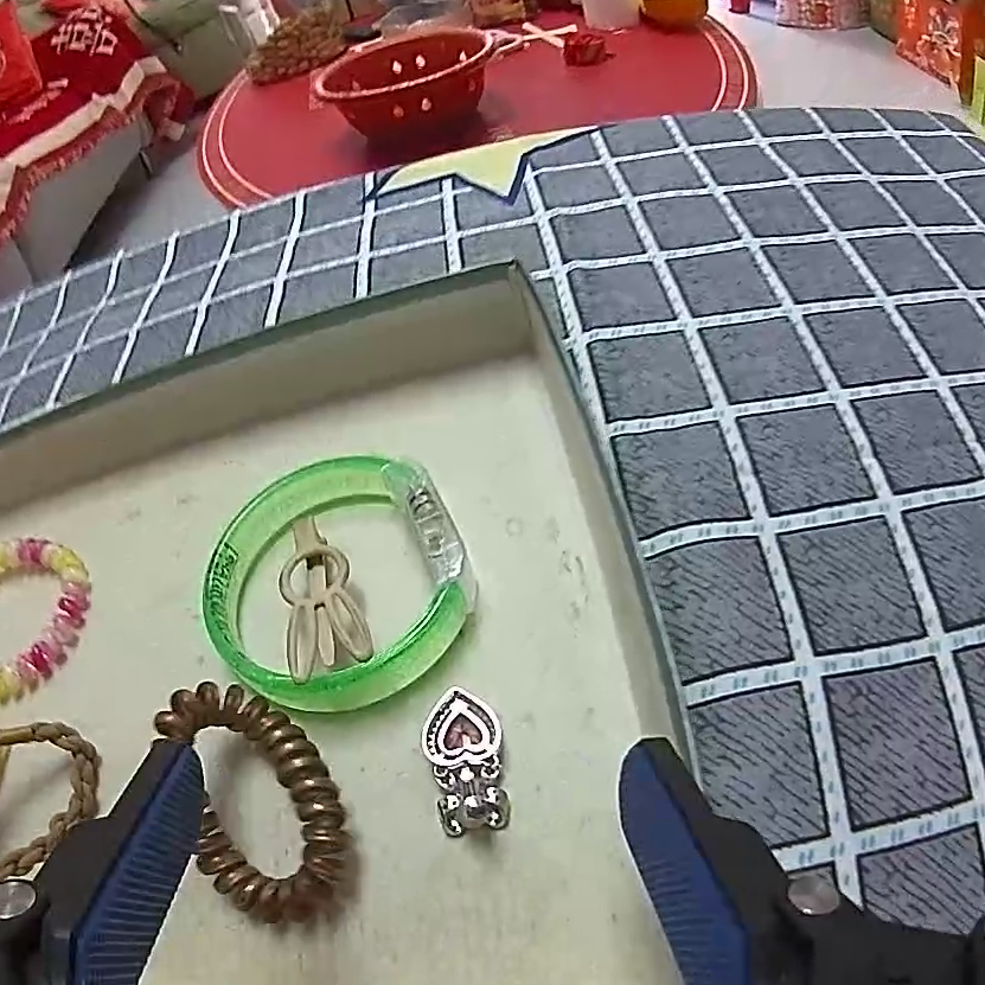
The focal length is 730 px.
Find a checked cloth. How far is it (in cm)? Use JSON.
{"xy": [963, 529], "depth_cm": 15.8}
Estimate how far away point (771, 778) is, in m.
0.144
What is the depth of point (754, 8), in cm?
167.8
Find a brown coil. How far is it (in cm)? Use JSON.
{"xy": [269, 813], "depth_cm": 17.2}
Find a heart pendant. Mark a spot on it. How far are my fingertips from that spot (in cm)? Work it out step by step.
Where the fingertips would meet: at (414, 768), depth ≈ 12.9 cm
Heart pendant: at (465, 760), depth ≈ 16.3 cm
Ahead = object depth − fingertip depth = 16.3 − 12.9 = 3.4 cm
Right of the fingertips ≈ 1.2 cm
Down from the fingertips ≈ 0.8 cm
Distance = √(ahead² + right² + down²) = √(3.4² + 1.2² + 0.8²) = 3.7 cm
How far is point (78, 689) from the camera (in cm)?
21.0
